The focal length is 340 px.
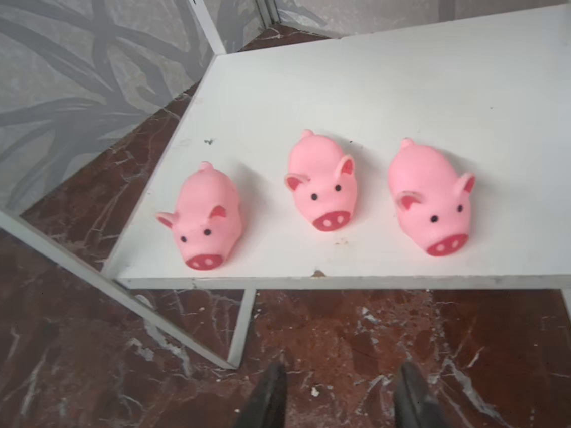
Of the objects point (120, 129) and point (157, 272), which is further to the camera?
point (120, 129)

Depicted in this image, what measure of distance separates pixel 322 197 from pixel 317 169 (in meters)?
0.013

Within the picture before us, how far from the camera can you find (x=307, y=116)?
0.219m

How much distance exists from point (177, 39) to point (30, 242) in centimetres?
57.7

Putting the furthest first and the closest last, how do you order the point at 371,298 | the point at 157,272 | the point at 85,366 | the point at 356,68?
the point at 85,366
the point at 371,298
the point at 356,68
the point at 157,272

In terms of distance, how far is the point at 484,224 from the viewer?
141 mm

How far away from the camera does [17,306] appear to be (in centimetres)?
44.8

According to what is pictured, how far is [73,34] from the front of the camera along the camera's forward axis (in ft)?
1.783

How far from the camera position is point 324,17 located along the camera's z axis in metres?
0.621

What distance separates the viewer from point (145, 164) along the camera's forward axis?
52.9 centimetres

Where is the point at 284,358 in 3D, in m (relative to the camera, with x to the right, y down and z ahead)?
(0.002, 0.116, 0.308)

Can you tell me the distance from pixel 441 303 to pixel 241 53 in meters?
0.267

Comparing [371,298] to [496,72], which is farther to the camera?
[371,298]

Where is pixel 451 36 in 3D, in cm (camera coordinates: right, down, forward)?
(12.0, -12.0, 22.1)

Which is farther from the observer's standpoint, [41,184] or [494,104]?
[41,184]

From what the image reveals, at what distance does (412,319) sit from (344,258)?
6.66 inches

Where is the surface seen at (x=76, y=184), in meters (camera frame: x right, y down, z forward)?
(-0.299, -0.045, 0.552)

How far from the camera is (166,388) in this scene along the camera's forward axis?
331mm

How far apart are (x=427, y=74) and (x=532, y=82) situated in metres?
0.062

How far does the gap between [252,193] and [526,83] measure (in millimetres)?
172

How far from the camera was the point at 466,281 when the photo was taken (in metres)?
0.136

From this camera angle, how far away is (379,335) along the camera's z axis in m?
0.291

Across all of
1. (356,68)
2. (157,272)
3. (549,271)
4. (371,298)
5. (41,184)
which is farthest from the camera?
(41,184)
